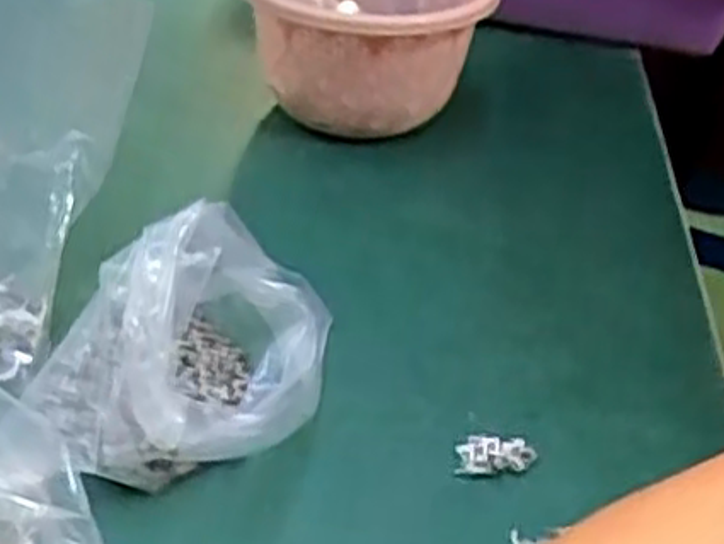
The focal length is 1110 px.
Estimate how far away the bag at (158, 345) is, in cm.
41.7
